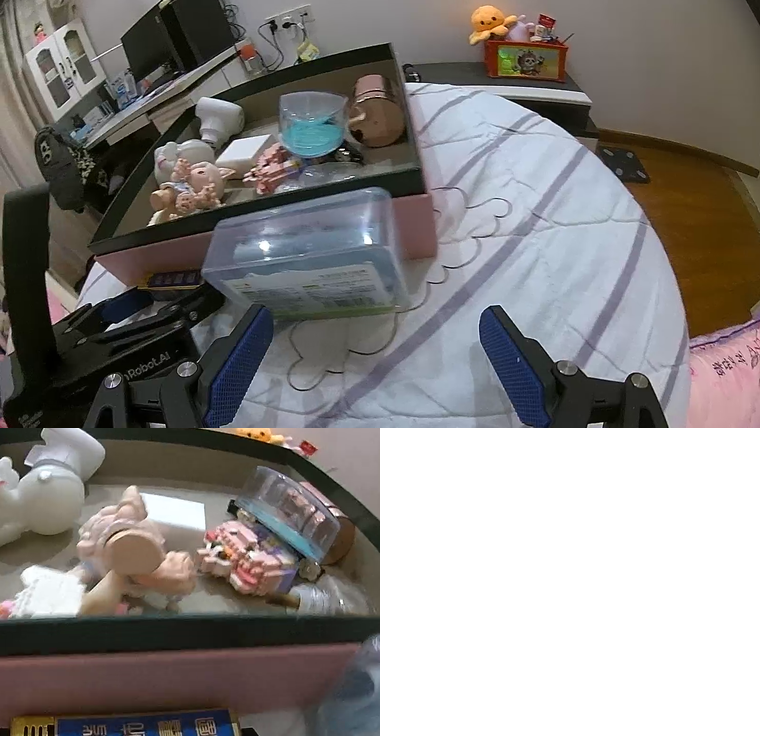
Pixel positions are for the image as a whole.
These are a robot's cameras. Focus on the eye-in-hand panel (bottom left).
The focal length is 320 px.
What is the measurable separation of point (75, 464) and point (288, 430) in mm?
1277

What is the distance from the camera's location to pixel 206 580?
180mm

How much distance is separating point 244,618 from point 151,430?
9.05 inches

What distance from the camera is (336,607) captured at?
15.0 centimetres

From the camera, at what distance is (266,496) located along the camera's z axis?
0.184 meters

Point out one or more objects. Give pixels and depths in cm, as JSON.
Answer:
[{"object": "storage box", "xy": [80, 632], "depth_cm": 7.1}, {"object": "pink brick model", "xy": [239, 557], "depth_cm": 17.1}, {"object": "pink doll", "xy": [131, 552], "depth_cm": 10.1}]

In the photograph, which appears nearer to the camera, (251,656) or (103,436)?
(251,656)

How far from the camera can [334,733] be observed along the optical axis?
0.357ft

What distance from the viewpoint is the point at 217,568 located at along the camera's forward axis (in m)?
0.172

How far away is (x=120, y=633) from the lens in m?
0.075

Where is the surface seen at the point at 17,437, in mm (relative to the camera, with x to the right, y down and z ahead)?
(-135, -132, 222)

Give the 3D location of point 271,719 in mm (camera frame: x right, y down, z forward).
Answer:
(38, 57, 126)

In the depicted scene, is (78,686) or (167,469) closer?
(78,686)

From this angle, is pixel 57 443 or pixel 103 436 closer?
pixel 57 443

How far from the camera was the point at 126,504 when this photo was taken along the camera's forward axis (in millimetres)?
124

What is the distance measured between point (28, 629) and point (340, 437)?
154.3 centimetres

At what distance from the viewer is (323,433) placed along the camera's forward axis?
1221 millimetres

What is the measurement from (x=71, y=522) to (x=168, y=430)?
0.143 metres
